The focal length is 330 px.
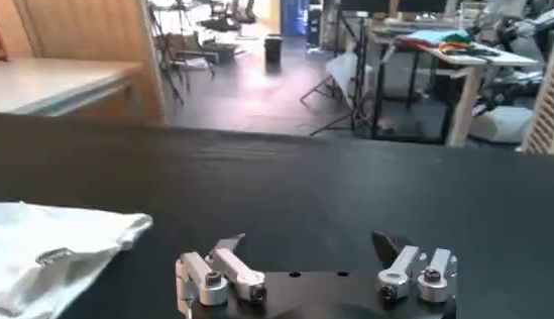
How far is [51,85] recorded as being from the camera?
98.5 centimetres

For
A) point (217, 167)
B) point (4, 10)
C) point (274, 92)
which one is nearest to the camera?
point (217, 167)

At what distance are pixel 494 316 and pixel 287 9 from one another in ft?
21.336

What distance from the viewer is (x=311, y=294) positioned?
126 mm

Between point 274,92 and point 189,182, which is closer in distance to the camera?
point 189,182

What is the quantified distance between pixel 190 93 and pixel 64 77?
2822mm

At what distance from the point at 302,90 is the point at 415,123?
150.4 centimetres

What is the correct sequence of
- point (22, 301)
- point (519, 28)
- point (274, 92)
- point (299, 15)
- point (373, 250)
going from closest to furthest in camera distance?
point (22, 301), point (373, 250), point (519, 28), point (274, 92), point (299, 15)

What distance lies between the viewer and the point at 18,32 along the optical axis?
4.814 ft

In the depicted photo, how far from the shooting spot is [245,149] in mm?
591

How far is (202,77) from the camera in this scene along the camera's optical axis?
4519 mm

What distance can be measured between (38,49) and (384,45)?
1.888 meters

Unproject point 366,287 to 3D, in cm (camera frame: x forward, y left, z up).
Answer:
(12.9, -3.6, -5.1)

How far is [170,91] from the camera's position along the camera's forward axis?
382.5 centimetres

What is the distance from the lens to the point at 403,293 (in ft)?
0.401

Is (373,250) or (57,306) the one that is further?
(373,250)

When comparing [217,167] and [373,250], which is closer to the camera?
[373,250]

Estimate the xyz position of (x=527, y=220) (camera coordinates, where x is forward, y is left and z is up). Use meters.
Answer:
(0.393, -0.316, -0.077)

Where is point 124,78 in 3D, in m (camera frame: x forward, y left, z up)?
(1.181, 0.533, 0.284)

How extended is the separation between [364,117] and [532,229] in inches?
93.93

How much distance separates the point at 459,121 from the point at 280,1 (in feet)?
17.235

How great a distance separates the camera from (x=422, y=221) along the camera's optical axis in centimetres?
39.9

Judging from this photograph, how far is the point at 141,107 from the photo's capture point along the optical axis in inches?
52.09
